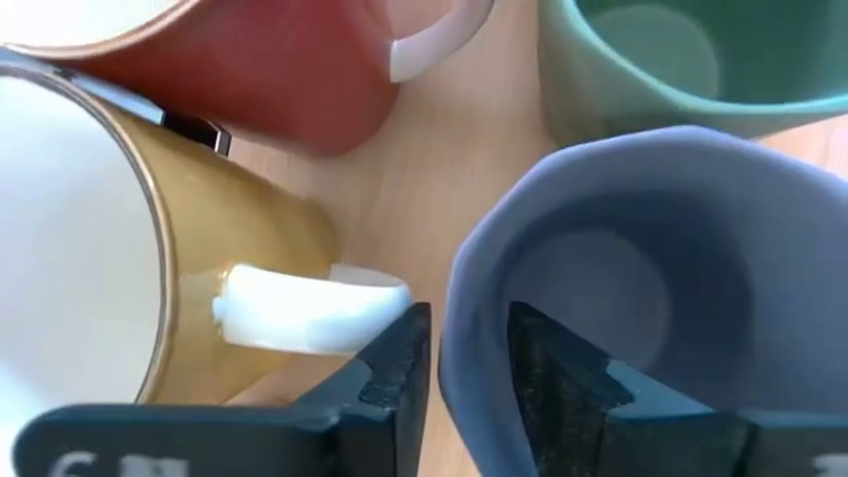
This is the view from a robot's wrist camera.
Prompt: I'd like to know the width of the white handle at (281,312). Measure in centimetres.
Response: about 1.5 cm

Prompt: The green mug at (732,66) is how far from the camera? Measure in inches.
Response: about 6.5 in

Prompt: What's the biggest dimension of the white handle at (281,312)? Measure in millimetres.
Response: about 39 mm

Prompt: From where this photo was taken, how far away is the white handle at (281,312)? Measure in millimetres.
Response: about 84 mm

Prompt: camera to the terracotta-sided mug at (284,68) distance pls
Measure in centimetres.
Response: about 10.4 cm

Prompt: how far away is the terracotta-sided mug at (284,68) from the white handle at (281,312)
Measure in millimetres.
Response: about 60 mm

